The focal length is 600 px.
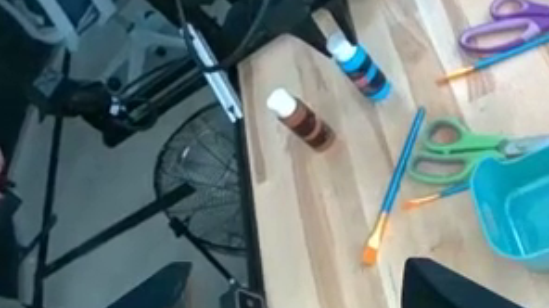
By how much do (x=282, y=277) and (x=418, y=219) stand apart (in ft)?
0.556

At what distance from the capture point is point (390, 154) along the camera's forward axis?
67.3cm

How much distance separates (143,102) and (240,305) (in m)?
0.489

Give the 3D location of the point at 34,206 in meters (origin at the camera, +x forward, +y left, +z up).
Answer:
(2.895, 1.181, -0.259)

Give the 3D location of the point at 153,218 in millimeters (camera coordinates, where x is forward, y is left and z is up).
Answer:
(2300, 471, -247)

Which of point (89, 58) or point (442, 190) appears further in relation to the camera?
point (89, 58)

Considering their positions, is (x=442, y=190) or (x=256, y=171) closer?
(x=442, y=190)

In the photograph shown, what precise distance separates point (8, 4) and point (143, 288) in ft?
8.324

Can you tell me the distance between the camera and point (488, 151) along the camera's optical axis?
0.596 m

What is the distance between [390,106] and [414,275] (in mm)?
619

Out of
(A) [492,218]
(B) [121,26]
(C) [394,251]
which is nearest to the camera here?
(A) [492,218]

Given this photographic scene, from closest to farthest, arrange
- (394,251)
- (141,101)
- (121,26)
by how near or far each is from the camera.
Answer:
(394,251) → (141,101) → (121,26)

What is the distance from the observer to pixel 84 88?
3.243ft

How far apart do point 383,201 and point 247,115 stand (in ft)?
0.924

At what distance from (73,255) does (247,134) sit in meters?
1.889

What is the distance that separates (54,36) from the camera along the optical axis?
91.27 inches

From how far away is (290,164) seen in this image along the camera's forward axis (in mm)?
761

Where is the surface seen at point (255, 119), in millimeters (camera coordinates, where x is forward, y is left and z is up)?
(846, 28, 47)

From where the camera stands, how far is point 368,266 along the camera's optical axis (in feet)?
2.037

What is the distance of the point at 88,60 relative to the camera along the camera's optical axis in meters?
2.800

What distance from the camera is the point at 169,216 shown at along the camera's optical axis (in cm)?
176.9

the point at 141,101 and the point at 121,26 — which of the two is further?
the point at 121,26

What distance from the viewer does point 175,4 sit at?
2.749 ft
